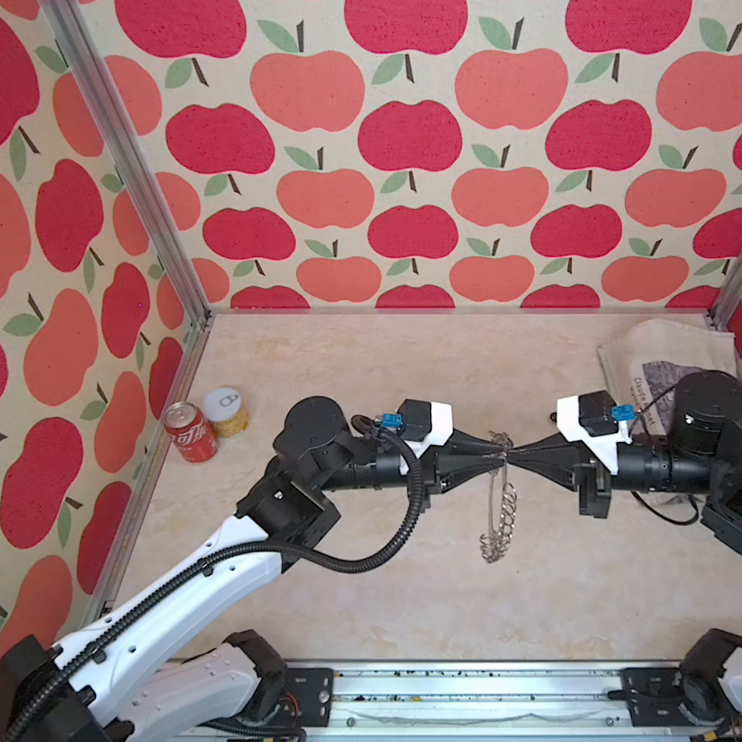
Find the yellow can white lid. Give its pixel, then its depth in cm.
(224, 407), 101.2 cm
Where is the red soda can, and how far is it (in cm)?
(194, 436), 93.1 cm
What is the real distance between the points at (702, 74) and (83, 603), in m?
1.33
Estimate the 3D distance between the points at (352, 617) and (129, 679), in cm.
43.9
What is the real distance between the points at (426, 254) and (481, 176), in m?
0.21
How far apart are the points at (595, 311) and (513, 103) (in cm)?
52.0
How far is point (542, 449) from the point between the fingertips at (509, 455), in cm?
3.8
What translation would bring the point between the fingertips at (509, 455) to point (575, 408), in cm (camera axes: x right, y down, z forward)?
4.5, -5.8, -9.6
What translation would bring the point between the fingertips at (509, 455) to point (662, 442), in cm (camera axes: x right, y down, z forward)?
14.1, -2.1, -5.0
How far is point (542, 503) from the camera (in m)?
0.94
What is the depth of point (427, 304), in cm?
127.4
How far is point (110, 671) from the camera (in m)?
0.41
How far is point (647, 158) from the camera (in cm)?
100.8
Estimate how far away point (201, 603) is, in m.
0.47
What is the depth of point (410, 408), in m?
0.59
